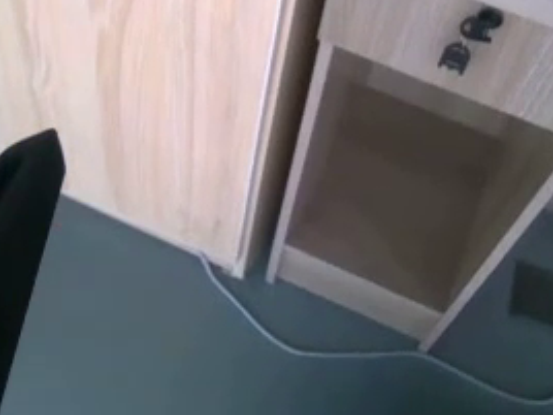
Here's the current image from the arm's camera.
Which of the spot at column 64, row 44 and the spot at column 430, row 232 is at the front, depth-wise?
Closer: the spot at column 64, row 44
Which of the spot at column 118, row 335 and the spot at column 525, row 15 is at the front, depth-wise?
Closer: the spot at column 525, row 15
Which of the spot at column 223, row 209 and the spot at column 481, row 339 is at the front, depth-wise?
Closer: the spot at column 223, row 209
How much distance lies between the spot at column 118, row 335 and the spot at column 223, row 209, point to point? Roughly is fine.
About 10 inches apart.
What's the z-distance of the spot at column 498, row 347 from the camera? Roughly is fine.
I'd say 45 inches.
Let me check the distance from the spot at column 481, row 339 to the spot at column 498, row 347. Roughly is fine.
approx 1 inch
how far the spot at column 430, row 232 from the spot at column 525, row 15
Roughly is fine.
About 22 inches, straight-line.
